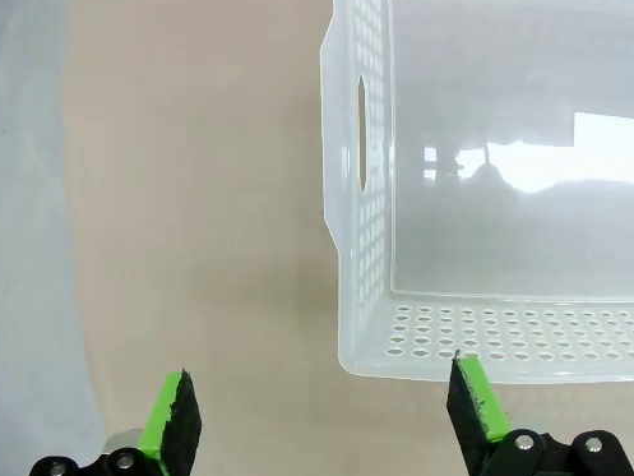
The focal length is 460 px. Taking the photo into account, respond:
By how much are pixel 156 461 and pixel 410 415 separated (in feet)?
0.70

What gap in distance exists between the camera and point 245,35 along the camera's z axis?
26.0 centimetres

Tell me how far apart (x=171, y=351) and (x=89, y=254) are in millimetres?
97

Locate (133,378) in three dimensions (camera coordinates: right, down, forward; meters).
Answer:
(-0.146, 0.112, 0.338)

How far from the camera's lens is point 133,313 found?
1.061ft

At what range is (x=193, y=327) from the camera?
31.1cm

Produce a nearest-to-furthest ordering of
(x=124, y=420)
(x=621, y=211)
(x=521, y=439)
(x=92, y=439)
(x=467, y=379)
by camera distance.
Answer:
(x=521, y=439)
(x=467, y=379)
(x=621, y=211)
(x=124, y=420)
(x=92, y=439)

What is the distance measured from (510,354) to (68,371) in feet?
5.79

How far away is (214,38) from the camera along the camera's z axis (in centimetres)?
26.5

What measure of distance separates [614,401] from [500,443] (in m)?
0.22

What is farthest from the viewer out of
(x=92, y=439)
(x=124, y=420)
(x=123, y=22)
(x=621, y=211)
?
(x=92, y=439)

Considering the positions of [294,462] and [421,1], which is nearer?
[421,1]

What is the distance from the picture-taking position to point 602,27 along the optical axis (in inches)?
8.09

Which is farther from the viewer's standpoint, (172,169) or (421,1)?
(172,169)

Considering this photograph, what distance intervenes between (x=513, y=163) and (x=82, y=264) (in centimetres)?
31.1

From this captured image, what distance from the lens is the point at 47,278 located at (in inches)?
58.03

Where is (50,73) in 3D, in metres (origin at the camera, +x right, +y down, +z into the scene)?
(-0.894, -0.553, 1.308)

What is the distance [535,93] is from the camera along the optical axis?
0.739ft

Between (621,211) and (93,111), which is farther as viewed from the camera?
(93,111)

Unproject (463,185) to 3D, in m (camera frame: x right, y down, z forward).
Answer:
(0.081, -0.029, 0.246)

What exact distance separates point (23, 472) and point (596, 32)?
272.7cm

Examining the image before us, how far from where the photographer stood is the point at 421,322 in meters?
0.24

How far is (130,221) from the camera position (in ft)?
1.01
